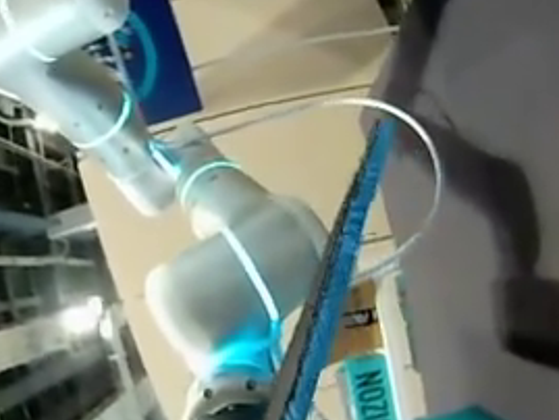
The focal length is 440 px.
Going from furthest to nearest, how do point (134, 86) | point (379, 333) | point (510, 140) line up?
point (134, 86) > point (379, 333) > point (510, 140)

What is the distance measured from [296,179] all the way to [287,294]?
1829 millimetres

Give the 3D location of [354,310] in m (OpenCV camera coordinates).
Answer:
(0.274, 0.357, 1.548)

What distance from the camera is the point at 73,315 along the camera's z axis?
700.0 centimetres

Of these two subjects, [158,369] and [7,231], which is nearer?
[158,369]

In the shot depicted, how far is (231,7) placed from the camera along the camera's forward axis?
2249mm

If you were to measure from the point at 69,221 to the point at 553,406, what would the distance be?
7.82 m

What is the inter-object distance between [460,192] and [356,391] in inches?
44.87

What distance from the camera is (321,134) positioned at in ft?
7.28

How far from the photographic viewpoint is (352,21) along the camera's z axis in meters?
2.29

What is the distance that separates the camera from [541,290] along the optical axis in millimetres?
434

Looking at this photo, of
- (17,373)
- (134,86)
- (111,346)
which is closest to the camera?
(134,86)

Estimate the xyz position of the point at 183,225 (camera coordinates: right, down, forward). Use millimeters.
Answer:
(-480, 72, 2188)

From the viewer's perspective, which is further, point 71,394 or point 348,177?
point 71,394

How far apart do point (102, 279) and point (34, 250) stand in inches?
53.23

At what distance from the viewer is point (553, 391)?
410 millimetres

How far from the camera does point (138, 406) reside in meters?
7.05

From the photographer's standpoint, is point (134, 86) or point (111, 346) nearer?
point (134, 86)

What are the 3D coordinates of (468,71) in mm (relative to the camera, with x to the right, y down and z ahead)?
(237, -185, 505)

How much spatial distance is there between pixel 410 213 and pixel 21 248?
23.410ft

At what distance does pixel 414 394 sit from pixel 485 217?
1181 millimetres

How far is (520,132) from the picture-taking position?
0.43 meters

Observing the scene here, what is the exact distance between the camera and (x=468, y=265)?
62.7 cm
